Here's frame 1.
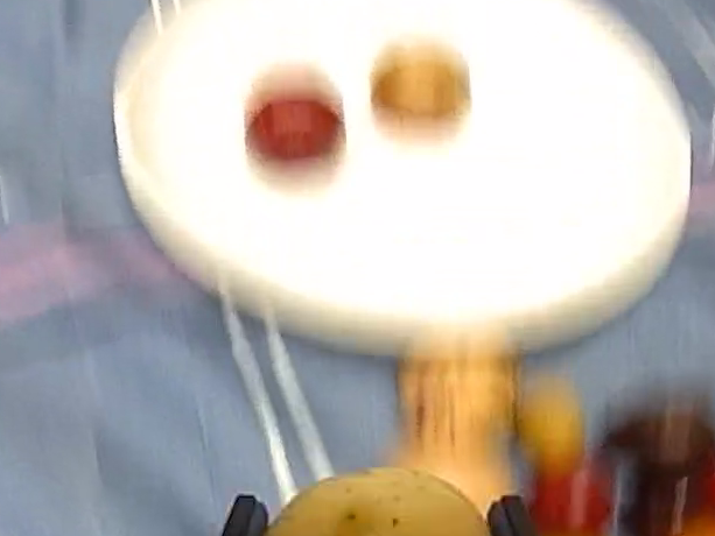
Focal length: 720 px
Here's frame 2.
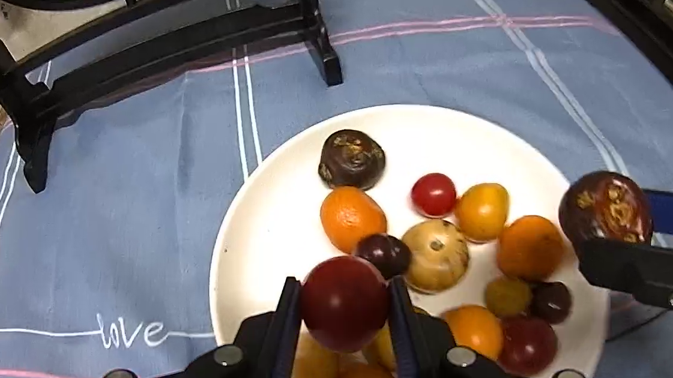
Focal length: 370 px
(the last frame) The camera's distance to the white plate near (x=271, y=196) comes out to 9.9 inches.
